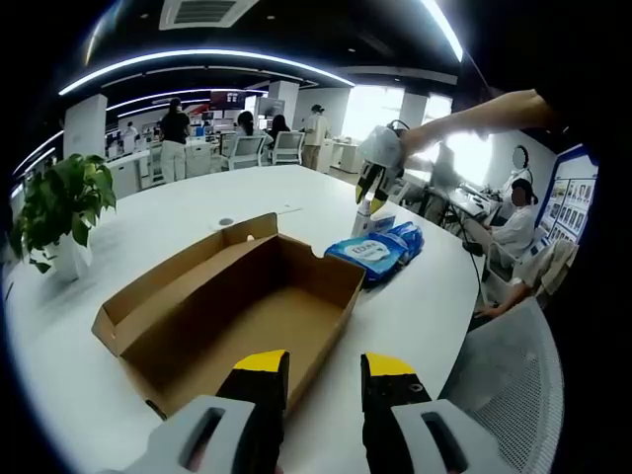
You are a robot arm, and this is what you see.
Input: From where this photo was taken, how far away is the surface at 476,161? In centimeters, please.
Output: 278.1 centimeters
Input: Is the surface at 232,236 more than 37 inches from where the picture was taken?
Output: no
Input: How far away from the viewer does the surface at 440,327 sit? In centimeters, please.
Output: 32.8 centimeters
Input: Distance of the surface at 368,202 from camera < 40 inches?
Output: yes
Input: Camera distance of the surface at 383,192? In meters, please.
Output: 0.410 meters
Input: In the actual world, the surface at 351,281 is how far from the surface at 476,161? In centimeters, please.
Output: 411.4 centimeters
